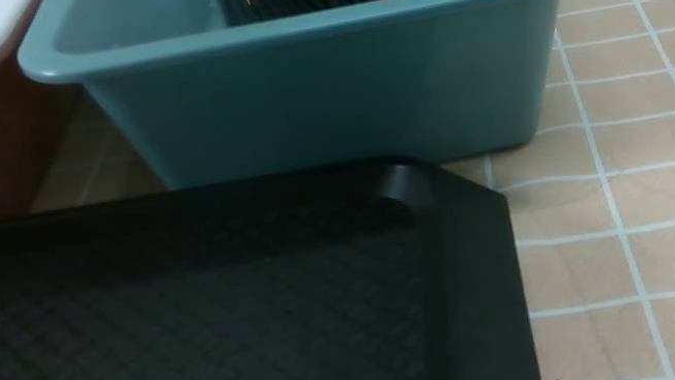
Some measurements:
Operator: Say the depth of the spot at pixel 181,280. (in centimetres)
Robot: ~39.7 cm
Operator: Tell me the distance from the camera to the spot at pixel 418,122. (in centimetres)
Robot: ~41.6 cm
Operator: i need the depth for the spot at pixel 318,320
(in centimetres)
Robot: ~35.8 cm
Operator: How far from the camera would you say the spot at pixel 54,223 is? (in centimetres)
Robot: ~43.6 cm
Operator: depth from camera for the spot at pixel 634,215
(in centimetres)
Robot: ~37.7 cm
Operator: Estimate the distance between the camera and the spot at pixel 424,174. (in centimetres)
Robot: ~39.9 cm
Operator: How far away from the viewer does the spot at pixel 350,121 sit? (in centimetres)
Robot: ~41.1 cm
